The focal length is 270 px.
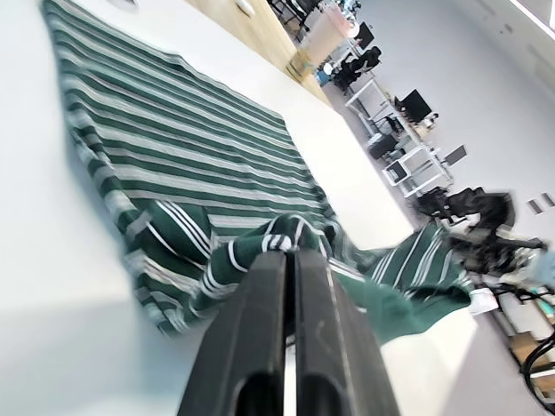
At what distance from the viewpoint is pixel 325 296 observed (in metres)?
0.07

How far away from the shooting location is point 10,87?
0.601ft

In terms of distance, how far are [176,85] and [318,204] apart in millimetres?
240

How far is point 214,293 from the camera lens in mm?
111

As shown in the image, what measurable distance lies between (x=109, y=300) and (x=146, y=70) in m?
0.24

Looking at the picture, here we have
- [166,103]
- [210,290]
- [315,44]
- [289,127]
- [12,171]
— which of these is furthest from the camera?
[315,44]

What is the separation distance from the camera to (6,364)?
0.12 meters

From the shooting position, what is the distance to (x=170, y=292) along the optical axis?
6.85 inches

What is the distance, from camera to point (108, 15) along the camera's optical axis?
0.990 feet

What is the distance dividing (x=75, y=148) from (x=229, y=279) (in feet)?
0.54

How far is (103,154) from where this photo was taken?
0.20m

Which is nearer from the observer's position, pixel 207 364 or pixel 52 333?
pixel 207 364

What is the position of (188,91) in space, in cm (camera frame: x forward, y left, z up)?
(32.7, 10.4, 13.6)

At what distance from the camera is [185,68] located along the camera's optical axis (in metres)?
0.35

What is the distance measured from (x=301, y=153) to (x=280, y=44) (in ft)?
1.61

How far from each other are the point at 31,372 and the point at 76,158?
0.13 meters

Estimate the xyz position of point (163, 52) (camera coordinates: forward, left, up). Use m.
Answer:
(0.336, 0.135, 0.183)

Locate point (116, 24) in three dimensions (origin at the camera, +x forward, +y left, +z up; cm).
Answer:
(30.3, 17.2, 19.5)

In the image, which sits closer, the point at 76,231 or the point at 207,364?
the point at 207,364

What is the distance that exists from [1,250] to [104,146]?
96 millimetres

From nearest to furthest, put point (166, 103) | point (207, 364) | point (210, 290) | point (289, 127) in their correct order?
1. point (207, 364)
2. point (210, 290)
3. point (166, 103)
4. point (289, 127)

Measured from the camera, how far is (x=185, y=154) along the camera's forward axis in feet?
0.85
